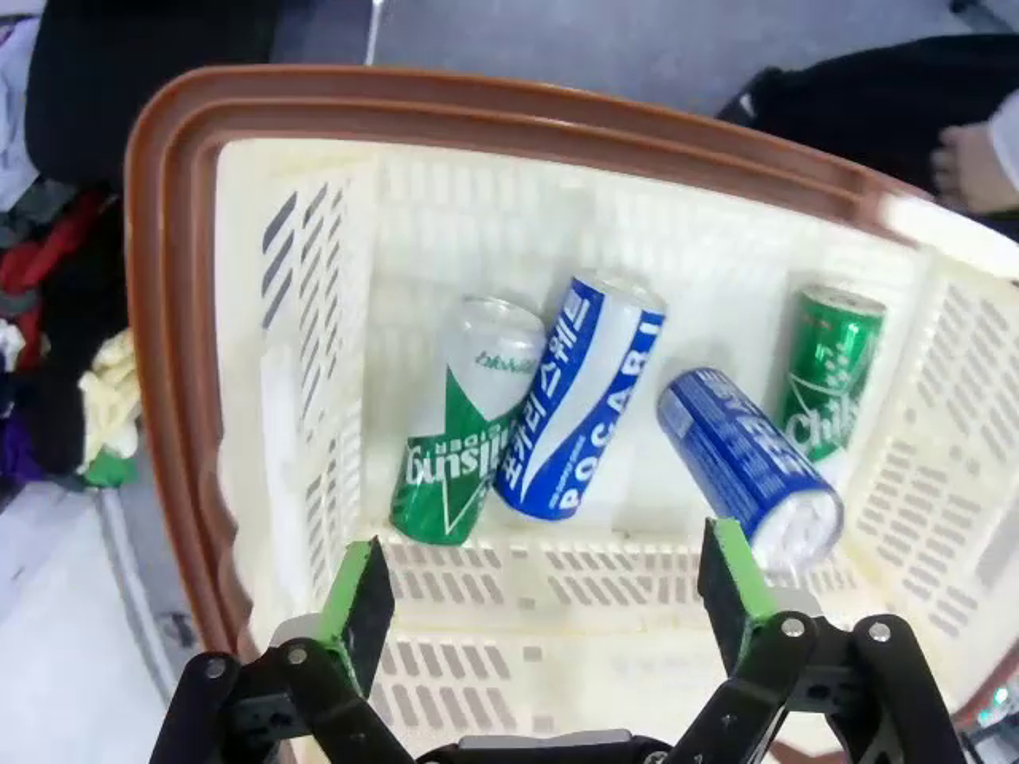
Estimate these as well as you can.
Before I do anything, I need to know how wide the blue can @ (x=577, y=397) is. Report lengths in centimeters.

4.7 centimeters

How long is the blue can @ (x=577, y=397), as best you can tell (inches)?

5.2 inches

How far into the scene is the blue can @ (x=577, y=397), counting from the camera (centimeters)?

27.4 centimeters

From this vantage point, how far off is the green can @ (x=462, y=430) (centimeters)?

30.5 centimeters

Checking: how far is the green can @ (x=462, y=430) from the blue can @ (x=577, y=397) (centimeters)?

6.7 centimeters

